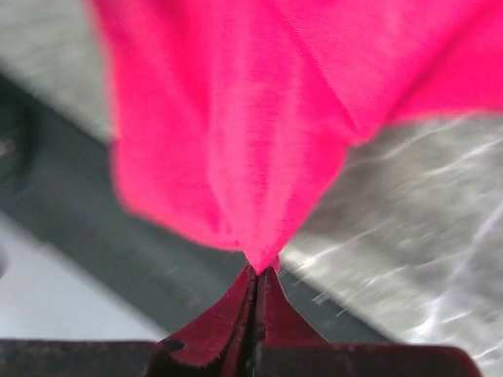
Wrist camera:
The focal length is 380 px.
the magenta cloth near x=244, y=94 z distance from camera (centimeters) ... 15
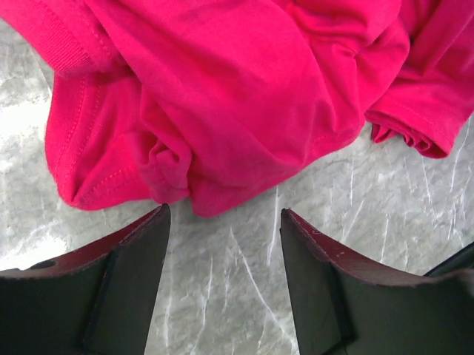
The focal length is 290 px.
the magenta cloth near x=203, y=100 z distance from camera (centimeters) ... 16
